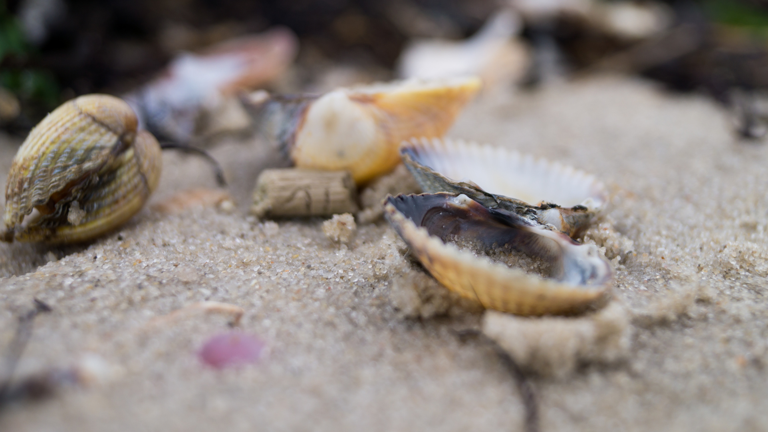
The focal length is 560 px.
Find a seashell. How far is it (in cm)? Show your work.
Pixel: (363, 123)
Edge pixels: (268, 137), (477, 91)
Size in the image = √((477 - 268)² + (137 - 91)²) = 214 px
Physical size ≈ 4.2 cm
Depth = focal length × physical size / size in the image = 560 × 4.2 / 214 = 11.0 cm
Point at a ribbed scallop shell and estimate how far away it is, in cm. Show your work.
Pixel: (494, 274)
Edge pixels: (385, 214), (608, 297)
Size in the image = √((608 - 385)² + (297 - 214)²) = 238 px
Physical size ≈ 3.1 cm
Depth = focal length × physical size / size in the image = 560 × 3.1 / 238 = 7.3 cm
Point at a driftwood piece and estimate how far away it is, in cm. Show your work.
Pixel: (303, 193)
Edge pixels: (253, 194), (356, 192)
Size in the image = √((356 - 253)² + (194 - 192)²) = 103 px
Physical size ≈ 1.9 cm
Depth = focal length × physical size / size in the image = 560 × 1.9 / 103 = 10.3 cm
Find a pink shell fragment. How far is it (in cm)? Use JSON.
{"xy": [231, 350], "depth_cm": 6.9}
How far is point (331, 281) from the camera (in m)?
0.086
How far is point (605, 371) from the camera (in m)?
0.069
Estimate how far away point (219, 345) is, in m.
0.070
